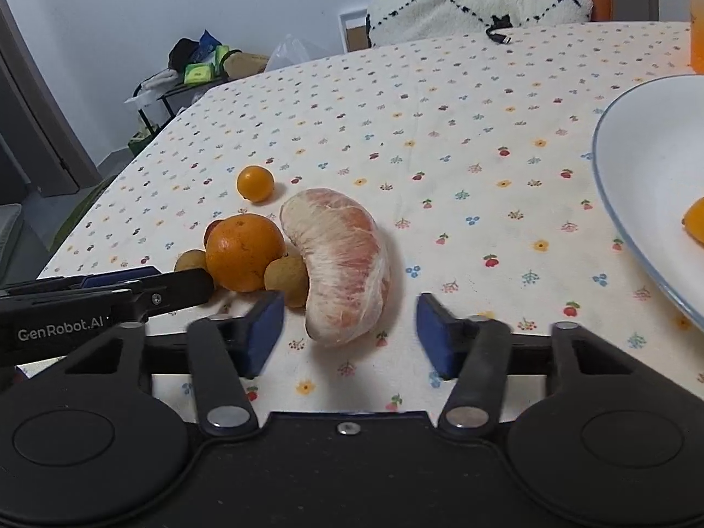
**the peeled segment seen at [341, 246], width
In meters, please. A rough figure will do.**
It measures about 0.04 meters.

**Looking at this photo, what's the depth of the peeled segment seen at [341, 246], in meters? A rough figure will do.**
It's 0.19 meters away.

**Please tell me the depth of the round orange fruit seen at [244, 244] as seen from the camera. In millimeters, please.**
Depth: 197 millimeters.

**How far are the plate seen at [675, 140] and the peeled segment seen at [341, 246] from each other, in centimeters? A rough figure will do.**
It comes to 20 centimeters.

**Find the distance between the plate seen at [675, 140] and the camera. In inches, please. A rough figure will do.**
About 7 inches.

